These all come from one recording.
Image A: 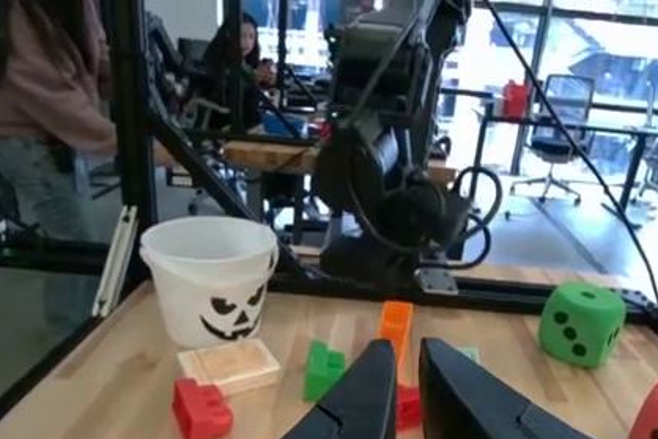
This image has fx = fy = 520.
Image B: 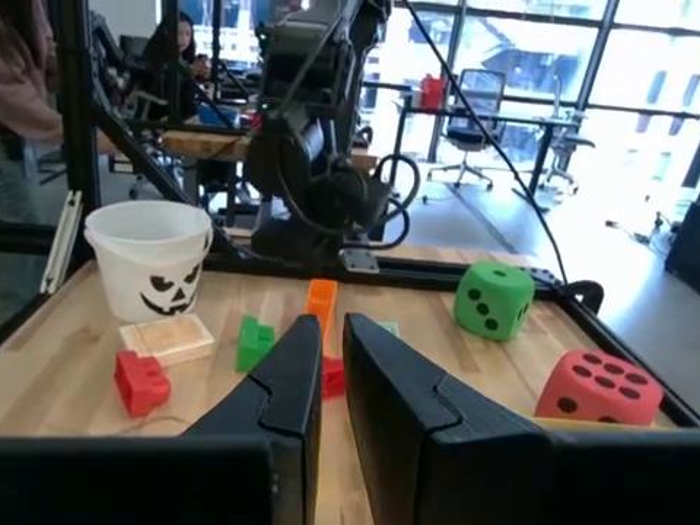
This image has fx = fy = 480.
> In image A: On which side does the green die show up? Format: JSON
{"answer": "right"}
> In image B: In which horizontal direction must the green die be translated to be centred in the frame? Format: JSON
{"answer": "left"}
